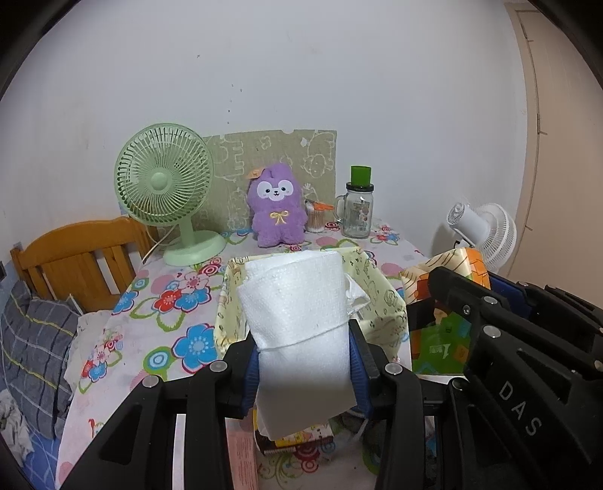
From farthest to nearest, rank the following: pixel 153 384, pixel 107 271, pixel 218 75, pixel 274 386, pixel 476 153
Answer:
1. pixel 476 153
2. pixel 107 271
3. pixel 218 75
4. pixel 274 386
5. pixel 153 384

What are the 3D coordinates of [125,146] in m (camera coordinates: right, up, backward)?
(-0.343, 0.224, -0.303)

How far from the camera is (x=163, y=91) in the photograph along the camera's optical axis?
0.42 meters

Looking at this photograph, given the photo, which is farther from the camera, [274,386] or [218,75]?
[218,75]

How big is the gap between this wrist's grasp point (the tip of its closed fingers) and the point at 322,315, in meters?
0.04

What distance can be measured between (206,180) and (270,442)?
44.7cm

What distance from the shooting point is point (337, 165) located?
0.64 m

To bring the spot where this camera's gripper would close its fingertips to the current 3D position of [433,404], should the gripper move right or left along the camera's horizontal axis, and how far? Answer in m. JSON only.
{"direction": "right", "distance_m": 0.045}

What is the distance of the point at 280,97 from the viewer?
1.672ft

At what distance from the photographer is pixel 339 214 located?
2.089 ft

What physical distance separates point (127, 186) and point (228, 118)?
32.5 centimetres

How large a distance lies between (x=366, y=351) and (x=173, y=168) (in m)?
0.44

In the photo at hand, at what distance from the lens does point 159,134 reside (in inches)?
12.68

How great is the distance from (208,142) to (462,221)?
31.98 inches

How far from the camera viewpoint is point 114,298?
0.65 metres

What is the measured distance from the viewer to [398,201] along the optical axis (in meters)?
0.73

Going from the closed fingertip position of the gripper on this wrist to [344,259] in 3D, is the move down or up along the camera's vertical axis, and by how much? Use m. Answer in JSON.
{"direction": "up", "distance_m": 0.041}

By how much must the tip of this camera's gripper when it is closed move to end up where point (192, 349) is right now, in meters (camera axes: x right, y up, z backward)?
(-0.161, -0.089, -0.162)

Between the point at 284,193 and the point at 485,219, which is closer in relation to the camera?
the point at 284,193

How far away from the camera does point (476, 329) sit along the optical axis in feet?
0.23

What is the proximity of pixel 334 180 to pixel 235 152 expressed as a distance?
0.30m

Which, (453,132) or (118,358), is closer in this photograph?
(118,358)

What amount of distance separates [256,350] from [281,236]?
479mm

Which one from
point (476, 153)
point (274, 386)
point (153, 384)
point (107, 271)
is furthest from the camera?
point (476, 153)

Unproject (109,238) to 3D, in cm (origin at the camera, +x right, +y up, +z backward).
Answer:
(-62.2, 8.2, -54.5)

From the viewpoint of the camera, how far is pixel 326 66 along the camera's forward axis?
0.47m

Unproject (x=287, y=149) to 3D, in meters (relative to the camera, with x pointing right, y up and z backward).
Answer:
(-0.046, 0.318, -0.590)
